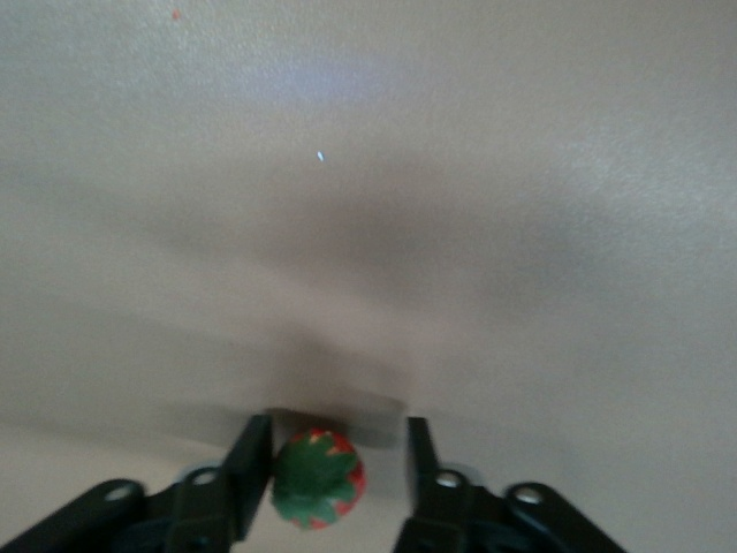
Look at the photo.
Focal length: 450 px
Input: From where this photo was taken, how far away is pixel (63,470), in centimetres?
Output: about 16.2 cm
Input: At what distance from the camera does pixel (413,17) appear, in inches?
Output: about 4.8 in
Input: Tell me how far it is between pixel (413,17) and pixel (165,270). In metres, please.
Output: about 0.105 m
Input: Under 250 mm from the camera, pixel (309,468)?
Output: yep
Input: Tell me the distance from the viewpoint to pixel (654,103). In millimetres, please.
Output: about 131 mm
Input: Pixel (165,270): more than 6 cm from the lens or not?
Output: yep
